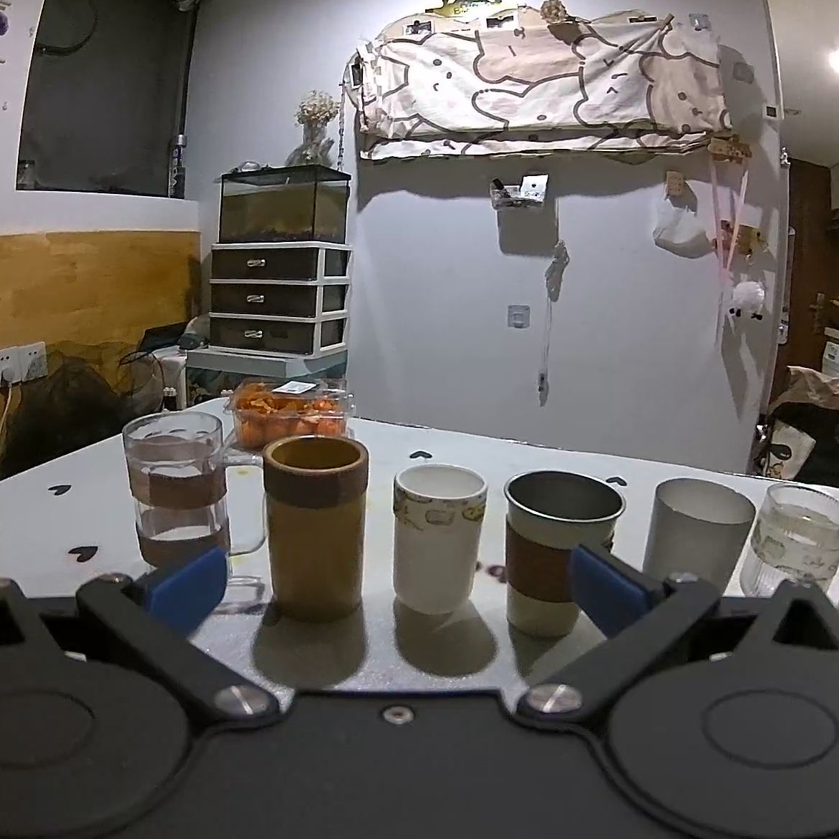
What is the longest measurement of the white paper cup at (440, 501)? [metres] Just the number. 0.111
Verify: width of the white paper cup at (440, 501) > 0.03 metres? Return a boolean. True
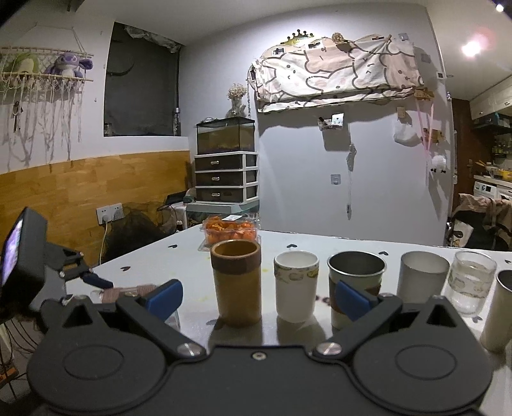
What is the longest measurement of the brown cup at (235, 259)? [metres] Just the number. 0.135
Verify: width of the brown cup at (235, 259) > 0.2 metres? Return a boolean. False
